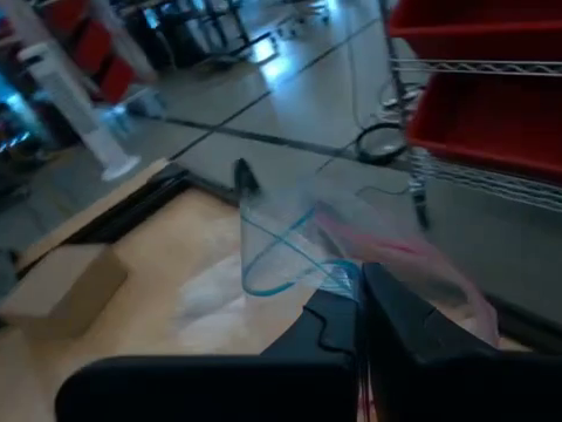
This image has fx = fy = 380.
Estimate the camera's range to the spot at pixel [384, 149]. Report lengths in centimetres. 185.7
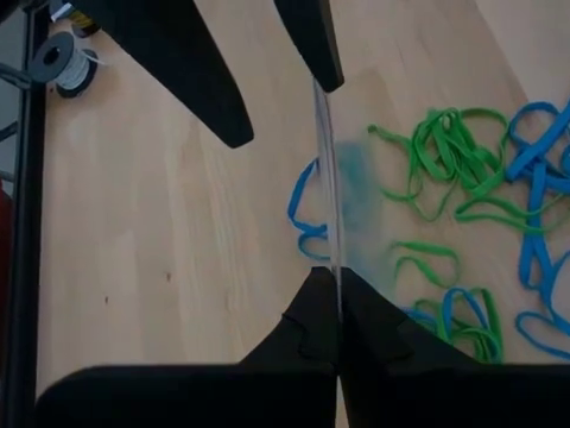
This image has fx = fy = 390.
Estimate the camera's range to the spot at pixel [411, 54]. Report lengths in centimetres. 30.3
